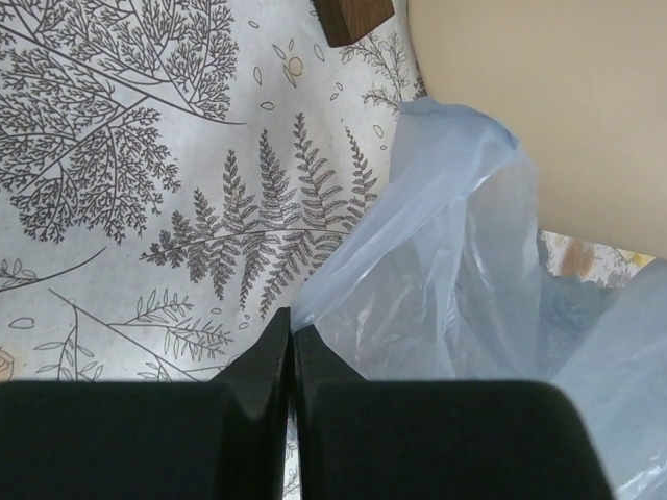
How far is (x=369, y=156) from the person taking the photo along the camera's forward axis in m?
0.227

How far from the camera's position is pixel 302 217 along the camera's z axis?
0.681 feet

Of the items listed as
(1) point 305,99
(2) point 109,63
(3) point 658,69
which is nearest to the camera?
(2) point 109,63

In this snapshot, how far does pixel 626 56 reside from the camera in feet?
0.535

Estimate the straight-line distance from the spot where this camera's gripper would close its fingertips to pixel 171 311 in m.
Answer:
0.057

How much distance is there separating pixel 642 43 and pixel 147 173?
0.573 ft

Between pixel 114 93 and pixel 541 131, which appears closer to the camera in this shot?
pixel 114 93

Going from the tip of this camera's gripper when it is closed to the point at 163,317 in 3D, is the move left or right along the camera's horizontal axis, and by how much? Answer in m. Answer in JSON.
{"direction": "left", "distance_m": 0.053}

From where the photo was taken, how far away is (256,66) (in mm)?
175

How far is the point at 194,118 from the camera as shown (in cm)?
16.2

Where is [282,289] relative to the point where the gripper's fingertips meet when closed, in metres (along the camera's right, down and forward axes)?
(-0.010, -0.002, 0.060)

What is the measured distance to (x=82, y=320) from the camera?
0.151 metres

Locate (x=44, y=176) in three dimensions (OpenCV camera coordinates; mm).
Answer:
(-91, -23, 133)

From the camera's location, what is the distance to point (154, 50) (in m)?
0.148

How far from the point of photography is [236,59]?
0.168m

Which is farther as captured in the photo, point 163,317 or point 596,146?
point 596,146

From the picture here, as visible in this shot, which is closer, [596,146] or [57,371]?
[57,371]

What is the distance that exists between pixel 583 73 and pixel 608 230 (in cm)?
8.7

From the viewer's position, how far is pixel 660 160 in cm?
18.2

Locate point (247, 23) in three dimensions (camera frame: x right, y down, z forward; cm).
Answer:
(-3.3, -8.6, 16.8)

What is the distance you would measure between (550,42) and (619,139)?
0.047 m

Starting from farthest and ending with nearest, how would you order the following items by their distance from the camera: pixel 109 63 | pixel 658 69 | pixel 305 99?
pixel 305 99, pixel 658 69, pixel 109 63

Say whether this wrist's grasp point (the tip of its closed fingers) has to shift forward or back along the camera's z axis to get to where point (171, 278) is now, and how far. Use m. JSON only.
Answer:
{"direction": "forward", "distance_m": 0.022}

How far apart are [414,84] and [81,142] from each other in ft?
0.545

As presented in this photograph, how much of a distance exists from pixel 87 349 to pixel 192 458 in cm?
14.8

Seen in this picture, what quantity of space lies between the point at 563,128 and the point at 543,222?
6.7cm

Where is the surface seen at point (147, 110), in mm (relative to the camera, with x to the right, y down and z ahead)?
(-64, -48, 150)
